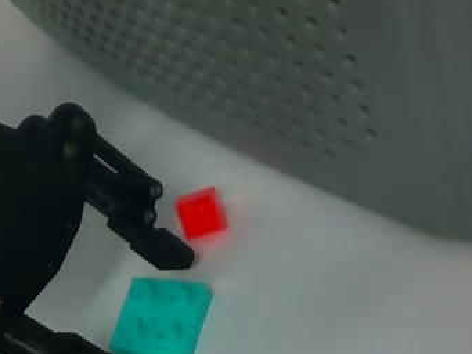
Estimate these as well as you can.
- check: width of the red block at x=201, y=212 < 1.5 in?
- yes
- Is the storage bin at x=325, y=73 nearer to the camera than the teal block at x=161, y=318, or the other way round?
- Closer: the storage bin
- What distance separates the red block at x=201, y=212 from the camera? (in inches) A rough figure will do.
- That's 13 in.
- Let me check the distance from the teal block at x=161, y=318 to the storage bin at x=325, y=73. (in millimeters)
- Estimated: 109 mm.
